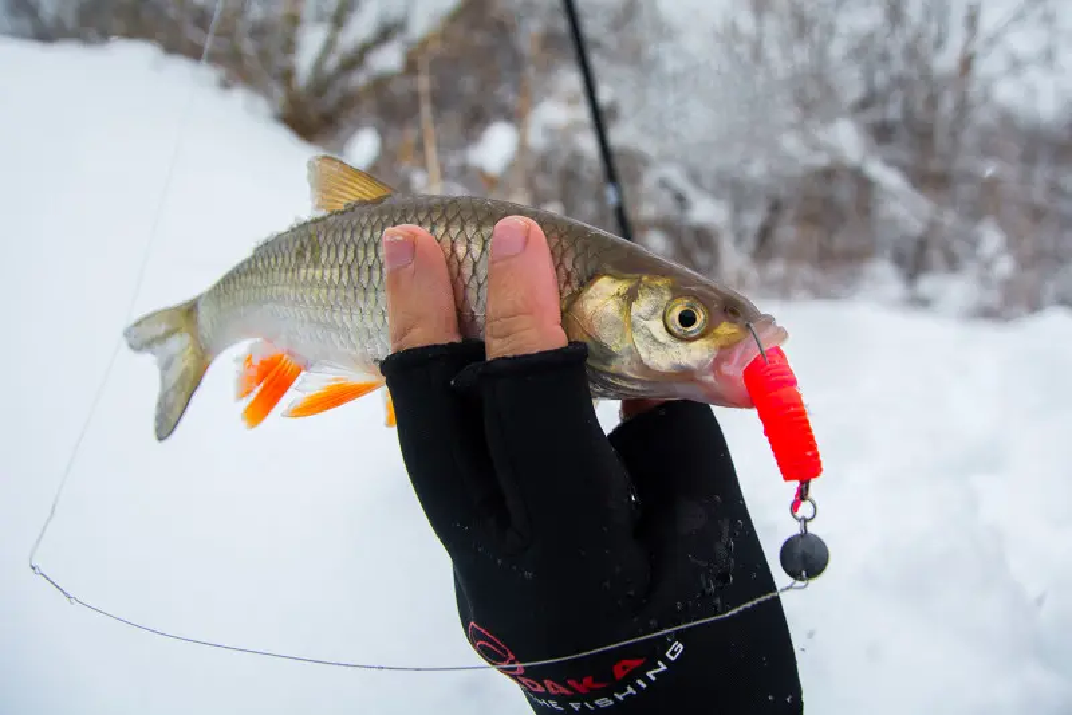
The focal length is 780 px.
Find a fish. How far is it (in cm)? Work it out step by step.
Location: (349, 310)
Edges: (134, 321), (783, 332)
Apparent size = sqrt((783 - 134)^2 + (332 - 321)^2) = 649 px
True size ≈ 20.2 cm
Distance = focal length * true size / apparent size = 780 * 20.2 / 649 = 24.3 cm
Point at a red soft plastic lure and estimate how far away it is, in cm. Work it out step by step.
Location: (783, 416)
Edges: (764, 350), (799, 505)
Apparent size = sqrt((799 - 764)^2 + (505 - 350)^2) = 159 px
True size ≈ 3.7 cm
Distance = focal length * true size / apparent size = 780 * 3.7 / 159 = 18.2 cm
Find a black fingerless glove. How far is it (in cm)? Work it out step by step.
Location: (590, 535)
Edges: (397, 354), (795, 712)
Apparent size = sqrt((795 - 397)^2 + (712 - 354)^2) = 535 px
True size ≈ 14.0 cm
Distance = focal length * true size / apparent size = 780 * 14.0 / 535 = 20.4 cm
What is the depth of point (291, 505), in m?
0.344
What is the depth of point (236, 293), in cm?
28.7
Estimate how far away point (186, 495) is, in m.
0.343
